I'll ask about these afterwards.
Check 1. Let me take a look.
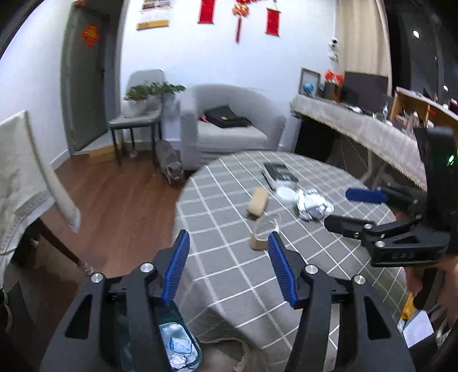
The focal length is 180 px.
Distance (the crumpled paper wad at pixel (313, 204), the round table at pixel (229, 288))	17.5 cm
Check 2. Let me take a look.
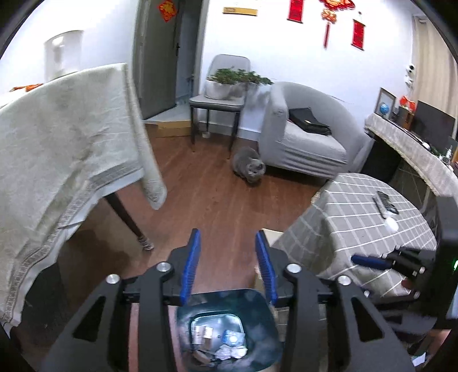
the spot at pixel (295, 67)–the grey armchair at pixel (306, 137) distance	77.3 cm
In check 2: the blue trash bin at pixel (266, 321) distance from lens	34.9 cm
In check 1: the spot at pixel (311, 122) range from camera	142.1 cm
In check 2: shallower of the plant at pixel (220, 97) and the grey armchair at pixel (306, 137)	the grey armchair
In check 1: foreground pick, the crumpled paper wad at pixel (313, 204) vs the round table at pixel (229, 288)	the round table
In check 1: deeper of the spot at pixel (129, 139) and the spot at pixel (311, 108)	the spot at pixel (129, 139)
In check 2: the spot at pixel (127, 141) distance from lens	34.0 cm
